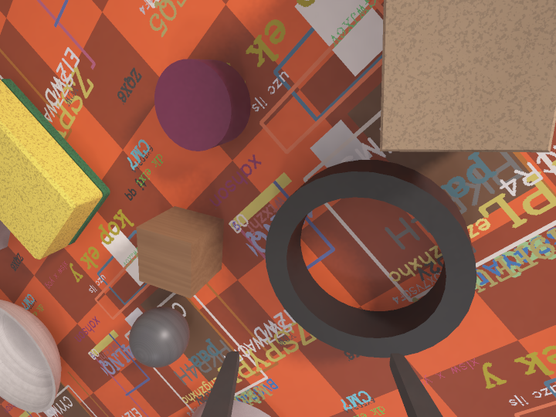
Input: What's the distance to the ball at (159, 337) from the camera position, in cm? Answer in a sentence.
Output: I'd say 23.8 cm.
Input: What's the distance to the cylinder at (201, 103) from the camera position, in cm? Answer in a sentence.
Output: I'd say 18.3 cm.
Input: What's the distance to the surface at (207, 106) from the camera position, in cm? Answer in a sentence.
Output: I'd say 18.2 cm.
Input: What's the distance to the sponge at (42, 178) from the camera position, in cm? Answer in a sentence.
Output: I'd say 22.9 cm.
Input: What's the distance to the bowl at (26, 360) from the camera position, in cm? Answer in a sentence.
Output: I'd say 36.7 cm.
